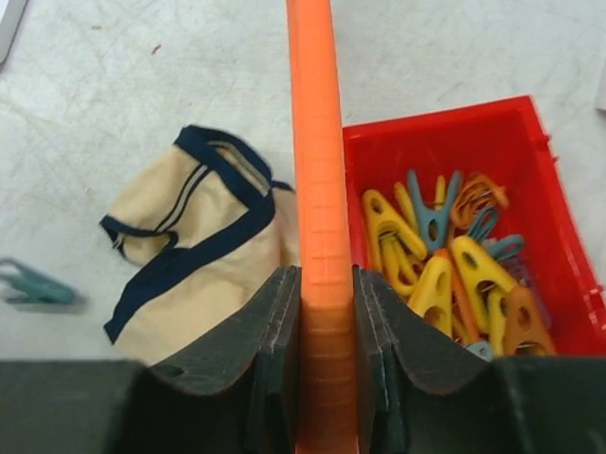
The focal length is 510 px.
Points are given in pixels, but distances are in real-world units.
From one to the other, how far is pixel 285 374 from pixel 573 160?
32.6cm

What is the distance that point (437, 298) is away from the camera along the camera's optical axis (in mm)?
277

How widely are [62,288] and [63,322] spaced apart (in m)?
0.025

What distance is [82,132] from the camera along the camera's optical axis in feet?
1.403

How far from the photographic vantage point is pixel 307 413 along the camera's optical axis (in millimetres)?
112

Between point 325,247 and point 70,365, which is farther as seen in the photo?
point 325,247

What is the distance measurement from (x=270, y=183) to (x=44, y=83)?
270 millimetres

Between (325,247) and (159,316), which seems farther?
(159,316)

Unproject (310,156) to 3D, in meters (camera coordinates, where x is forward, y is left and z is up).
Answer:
(0.122, -0.002, 0.017)

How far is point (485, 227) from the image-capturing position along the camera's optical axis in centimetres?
31.3

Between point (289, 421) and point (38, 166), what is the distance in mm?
398

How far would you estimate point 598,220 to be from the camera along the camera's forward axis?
1.065ft

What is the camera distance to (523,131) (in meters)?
0.276

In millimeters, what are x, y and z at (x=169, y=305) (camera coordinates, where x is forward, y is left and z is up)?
(309, 80, -47)

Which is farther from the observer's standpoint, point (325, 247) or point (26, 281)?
point (26, 281)

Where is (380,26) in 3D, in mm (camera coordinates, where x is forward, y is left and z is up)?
(413, -65, 169)

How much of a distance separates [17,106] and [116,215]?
0.629 ft

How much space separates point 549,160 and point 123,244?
0.939 feet

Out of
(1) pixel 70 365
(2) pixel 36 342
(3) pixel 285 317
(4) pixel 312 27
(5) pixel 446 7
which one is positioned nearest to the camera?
(1) pixel 70 365

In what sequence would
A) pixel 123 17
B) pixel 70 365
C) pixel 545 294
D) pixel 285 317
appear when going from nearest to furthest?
1. pixel 70 365
2. pixel 285 317
3. pixel 545 294
4. pixel 123 17

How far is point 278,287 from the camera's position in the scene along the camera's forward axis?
4.84 inches

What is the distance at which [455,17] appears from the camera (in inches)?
15.87

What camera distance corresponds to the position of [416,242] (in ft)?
1.003
